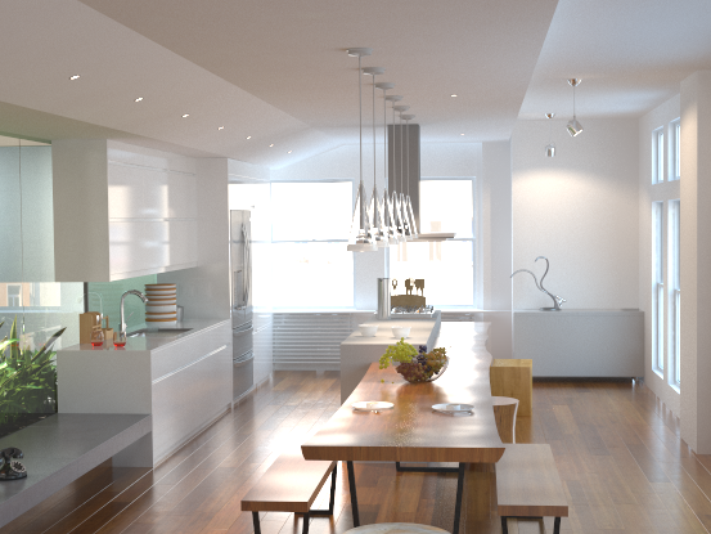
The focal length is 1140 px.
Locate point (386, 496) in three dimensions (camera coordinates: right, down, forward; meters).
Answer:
(0.19, 1.40, 6.98)

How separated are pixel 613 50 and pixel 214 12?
129 inches

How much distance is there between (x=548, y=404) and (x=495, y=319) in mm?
2343

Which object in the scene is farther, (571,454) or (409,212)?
(409,212)

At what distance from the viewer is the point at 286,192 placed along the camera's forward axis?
12987 millimetres

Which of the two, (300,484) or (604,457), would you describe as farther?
(604,457)

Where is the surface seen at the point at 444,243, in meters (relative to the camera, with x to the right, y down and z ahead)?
(0.99, -0.26, 12.78)

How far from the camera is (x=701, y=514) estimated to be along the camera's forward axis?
6475mm

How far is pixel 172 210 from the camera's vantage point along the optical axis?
9.48m

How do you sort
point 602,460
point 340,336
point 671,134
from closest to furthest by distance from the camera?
point 602,460 → point 671,134 → point 340,336

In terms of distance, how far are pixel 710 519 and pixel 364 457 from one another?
2453 millimetres

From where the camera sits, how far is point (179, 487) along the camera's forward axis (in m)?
7.28

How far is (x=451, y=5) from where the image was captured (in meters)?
4.48

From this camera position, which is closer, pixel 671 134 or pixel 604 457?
pixel 604 457

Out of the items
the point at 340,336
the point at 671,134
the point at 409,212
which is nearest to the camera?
the point at 409,212

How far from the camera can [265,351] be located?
12.0 meters

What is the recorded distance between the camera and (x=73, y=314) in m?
8.29

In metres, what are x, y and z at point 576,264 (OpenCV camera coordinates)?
(2.32, -0.03, 12.00)

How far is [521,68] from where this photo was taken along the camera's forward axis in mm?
6400

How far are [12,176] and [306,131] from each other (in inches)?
145

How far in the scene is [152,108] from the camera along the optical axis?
268 inches

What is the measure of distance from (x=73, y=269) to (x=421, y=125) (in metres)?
3.65

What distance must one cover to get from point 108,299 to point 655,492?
4.47m
